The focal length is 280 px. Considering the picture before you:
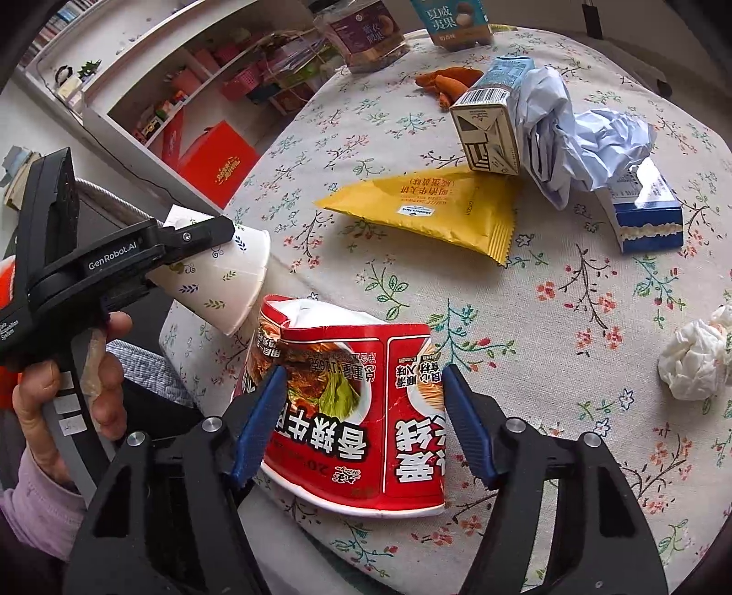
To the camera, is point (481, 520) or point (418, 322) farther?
point (418, 322)

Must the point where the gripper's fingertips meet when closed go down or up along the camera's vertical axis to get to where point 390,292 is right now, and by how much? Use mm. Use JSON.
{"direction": "up", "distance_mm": 40}

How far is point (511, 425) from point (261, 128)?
1600 mm

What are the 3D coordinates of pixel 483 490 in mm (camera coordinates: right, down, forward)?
(54, 88, 100)

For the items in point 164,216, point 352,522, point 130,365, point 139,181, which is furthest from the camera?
point 164,216

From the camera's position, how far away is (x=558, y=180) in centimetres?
11.0

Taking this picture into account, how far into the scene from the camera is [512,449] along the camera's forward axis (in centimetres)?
6.5

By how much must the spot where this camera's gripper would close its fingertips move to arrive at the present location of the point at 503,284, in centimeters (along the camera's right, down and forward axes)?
(7.1, -4.4, 0.8)

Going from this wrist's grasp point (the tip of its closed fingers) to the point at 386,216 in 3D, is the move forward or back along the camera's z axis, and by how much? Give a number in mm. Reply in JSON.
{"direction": "forward", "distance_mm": 40}

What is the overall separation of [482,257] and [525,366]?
0.065 metres

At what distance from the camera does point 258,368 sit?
0.123 m

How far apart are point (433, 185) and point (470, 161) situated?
0.032m

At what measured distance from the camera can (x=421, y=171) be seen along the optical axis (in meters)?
0.196

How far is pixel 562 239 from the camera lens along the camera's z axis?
0.421ft

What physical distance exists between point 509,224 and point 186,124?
54.08 inches

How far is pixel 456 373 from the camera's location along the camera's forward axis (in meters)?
0.104

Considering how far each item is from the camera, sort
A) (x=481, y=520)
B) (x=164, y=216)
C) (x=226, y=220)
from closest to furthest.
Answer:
(x=481, y=520), (x=226, y=220), (x=164, y=216)

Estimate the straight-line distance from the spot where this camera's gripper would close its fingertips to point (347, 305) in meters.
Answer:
0.061

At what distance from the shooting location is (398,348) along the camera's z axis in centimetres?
10.7

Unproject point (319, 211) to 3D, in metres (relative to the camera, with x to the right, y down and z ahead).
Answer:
(-0.040, -0.076, 0.235)

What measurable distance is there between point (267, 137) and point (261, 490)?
145.8 centimetres

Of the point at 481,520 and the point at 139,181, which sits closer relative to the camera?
the point at 481,520

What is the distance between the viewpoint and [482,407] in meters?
0.084

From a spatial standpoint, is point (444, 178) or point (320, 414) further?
point (444, 178)

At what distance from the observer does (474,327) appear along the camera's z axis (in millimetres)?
136

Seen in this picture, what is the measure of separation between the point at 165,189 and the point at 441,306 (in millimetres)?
1050

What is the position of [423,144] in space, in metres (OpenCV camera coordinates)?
(0.049, -0.133, 0.214)
